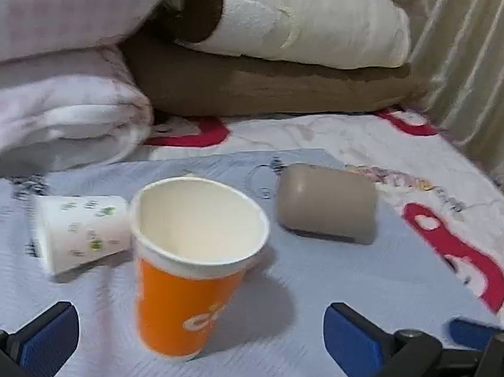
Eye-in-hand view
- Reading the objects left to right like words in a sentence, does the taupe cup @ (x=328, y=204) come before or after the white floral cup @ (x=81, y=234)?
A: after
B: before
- A
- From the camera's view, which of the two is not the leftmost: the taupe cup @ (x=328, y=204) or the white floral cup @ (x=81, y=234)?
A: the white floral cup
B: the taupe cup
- B
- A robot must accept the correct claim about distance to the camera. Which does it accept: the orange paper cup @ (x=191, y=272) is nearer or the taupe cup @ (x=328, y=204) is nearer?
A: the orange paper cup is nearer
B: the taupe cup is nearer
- A
